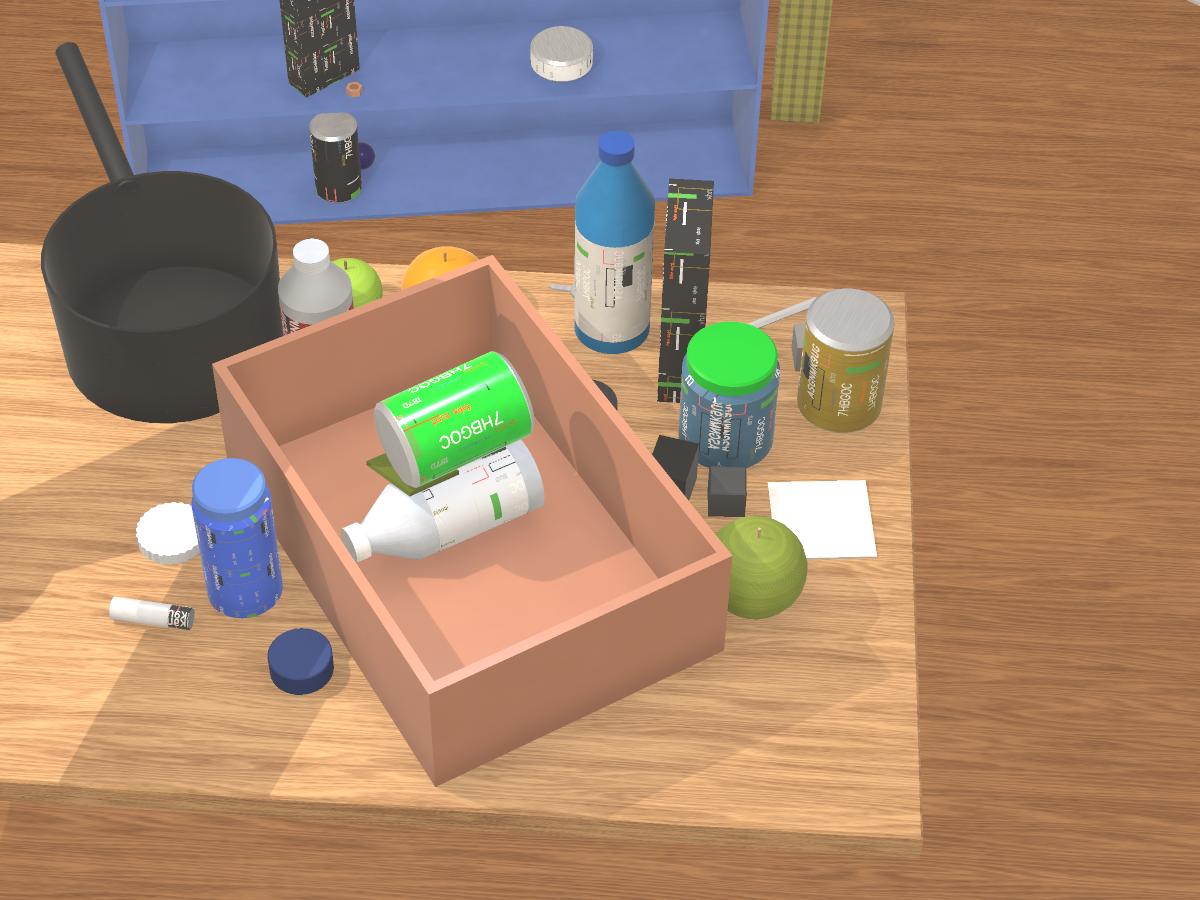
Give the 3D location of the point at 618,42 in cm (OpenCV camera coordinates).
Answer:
(2.6, -56.6, 326.4)

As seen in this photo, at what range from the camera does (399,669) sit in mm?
1747

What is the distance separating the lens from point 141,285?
2.14 meters

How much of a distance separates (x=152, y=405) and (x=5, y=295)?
8.70 inches

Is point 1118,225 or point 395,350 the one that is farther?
point 1118,225

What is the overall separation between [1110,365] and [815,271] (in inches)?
16.63

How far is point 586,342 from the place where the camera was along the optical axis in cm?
209.5

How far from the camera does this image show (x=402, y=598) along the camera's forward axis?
1.90 metres

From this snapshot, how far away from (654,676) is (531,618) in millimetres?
116

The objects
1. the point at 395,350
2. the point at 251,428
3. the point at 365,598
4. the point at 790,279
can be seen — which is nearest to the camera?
the point at 365,598

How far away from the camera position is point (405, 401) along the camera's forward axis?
6.035 feet

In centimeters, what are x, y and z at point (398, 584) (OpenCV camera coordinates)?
(-16.4, 10.9, 191.3)

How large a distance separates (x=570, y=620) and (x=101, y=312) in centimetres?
61.7

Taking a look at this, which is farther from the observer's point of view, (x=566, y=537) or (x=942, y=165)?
(x=942, y=165)

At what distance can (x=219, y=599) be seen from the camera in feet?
6.15

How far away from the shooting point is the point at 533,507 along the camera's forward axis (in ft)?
6.36

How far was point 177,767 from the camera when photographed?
1.80 meters
